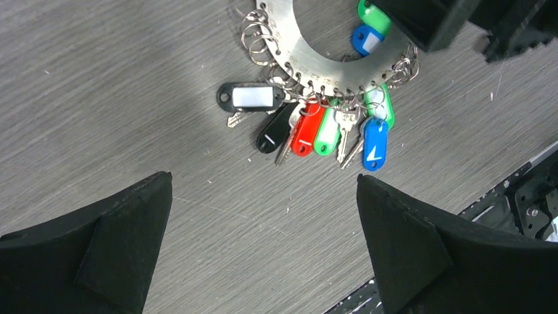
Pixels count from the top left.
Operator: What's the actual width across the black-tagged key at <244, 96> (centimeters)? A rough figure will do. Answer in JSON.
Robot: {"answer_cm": 2}
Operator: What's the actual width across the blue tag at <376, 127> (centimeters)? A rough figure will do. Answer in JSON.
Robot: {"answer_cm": 2}
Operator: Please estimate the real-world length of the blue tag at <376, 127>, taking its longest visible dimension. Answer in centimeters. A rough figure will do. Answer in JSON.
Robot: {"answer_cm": 5}
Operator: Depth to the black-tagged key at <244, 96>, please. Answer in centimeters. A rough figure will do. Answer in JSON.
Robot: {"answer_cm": 23}
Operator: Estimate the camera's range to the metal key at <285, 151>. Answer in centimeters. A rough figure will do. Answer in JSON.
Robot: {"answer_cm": 25}
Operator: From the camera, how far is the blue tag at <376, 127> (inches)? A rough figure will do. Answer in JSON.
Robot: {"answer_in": 10}
